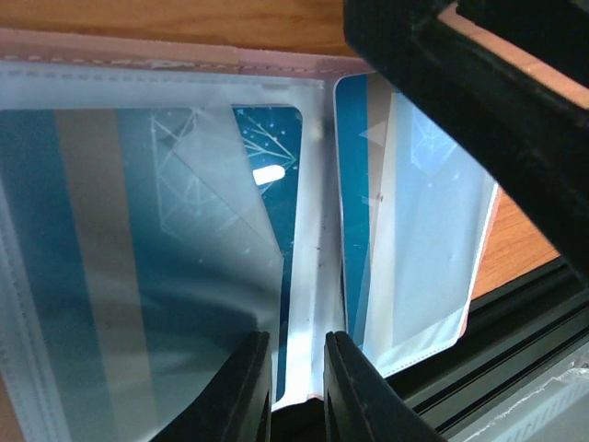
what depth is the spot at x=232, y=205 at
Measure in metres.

0.079

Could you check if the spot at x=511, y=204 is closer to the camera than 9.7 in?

Yes.

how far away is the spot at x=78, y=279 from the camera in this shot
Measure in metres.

0.068

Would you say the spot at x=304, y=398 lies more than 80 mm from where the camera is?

Yes.

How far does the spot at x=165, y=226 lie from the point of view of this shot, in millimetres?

73

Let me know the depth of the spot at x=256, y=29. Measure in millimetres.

74

